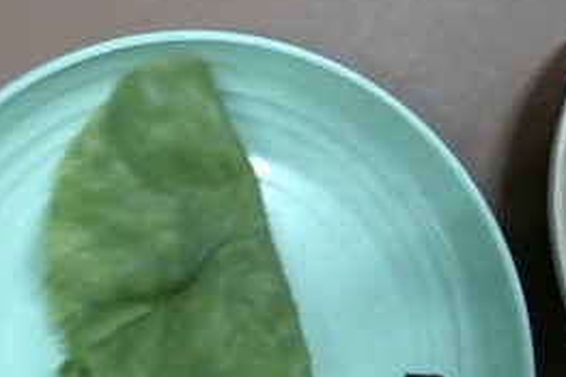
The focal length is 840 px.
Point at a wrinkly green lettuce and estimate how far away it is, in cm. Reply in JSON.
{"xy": [166, 287], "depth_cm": 24.9}
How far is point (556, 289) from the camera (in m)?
0.283
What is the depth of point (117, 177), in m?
0.255
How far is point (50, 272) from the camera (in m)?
0.249
